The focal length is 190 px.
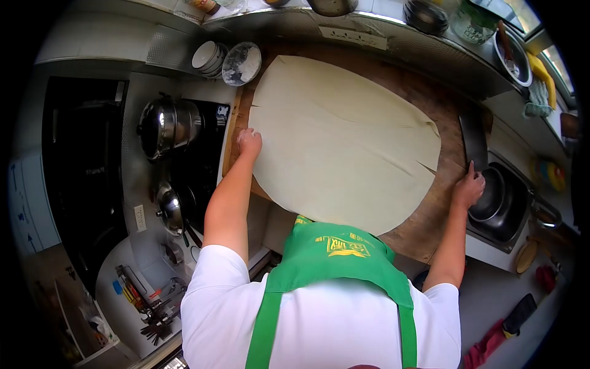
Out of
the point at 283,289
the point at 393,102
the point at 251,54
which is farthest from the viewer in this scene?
the point at 251,54

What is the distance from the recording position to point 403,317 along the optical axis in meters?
0.184

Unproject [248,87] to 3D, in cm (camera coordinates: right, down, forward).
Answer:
(-19.9, -38.0, 67.0)

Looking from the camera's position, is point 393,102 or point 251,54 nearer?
point 393,102

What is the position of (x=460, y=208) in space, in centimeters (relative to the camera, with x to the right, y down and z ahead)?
(46.3, 7.2, 38.8)

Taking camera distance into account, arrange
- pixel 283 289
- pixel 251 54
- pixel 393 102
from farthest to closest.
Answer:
pixel 251 54 > pixel 393 102 > pixel 283 289

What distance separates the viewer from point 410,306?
0.205 metres

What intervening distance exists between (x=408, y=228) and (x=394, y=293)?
411 mm

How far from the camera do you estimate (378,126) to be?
0.510 metres

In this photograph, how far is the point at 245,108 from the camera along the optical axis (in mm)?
696

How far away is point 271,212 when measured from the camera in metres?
1.752

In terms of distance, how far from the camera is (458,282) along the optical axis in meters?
0.274

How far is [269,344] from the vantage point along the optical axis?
0.150 metres

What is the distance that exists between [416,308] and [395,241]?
1.359 feet

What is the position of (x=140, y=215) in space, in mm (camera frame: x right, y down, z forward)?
(-1041, 216, 921)

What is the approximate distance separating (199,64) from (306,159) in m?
0.613

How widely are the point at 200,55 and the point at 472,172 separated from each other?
1.104 meters

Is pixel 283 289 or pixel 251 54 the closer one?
pixel 283 289

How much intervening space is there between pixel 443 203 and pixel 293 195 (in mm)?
539

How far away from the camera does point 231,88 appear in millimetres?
783

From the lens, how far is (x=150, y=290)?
78.7cm

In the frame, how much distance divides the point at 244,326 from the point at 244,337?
15 millimetres
